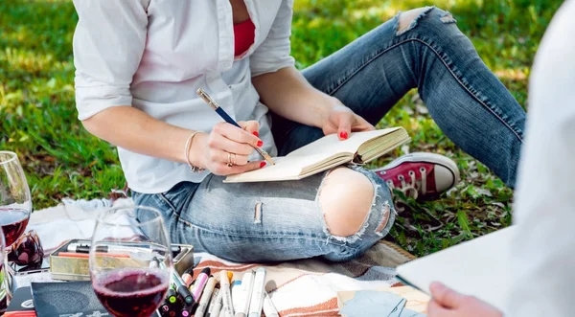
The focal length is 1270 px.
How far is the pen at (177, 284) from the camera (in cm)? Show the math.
Edge pixels: (154, 257), (194, 303)
Real span across the view ≈ 9.5 cm
Span in the image = √((194 − 154)² + (303 − 257)²) = 61 px
Distance from the camera = focal length × real span ÷ span in the image = 1270 × 9.5 ÷ 61 = 197.8 cm
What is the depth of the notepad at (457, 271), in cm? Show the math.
Edge pixels: (395, 269), (508, 268)
Real span across the view ≈ 14.7 cm
Span in the image = √((508 − 395)² + (269 − 268)²) = 113 px
Distance from the camera = focal length × real span ÷ span in the image = 1270 × 14.7 ÷ 113 = 165.2 cm
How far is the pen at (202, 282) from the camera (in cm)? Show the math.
Edge pixels: (209, 268), (194, 301)
Real span across the view ≈ 5.9 cm
Span in the image = √((209 − 194)² + (301 − 268)²) = 36 px
Distance from the camera = focal length × real span ÷ span in the image = 1270 × 5.9 ÷ 36 = 208.1 cm
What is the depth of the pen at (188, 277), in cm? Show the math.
Edge pixels: (188, 269), (187, 286)
Real span across the view ≈ 2.8 cm
Span in the image = √((188 − 187)² + (286 − 269)²) = 17 px
Distance from the camera = focal length × real span ÷ span in the image = 1270 × 2.8 ÷ 17 = 209.2 cm
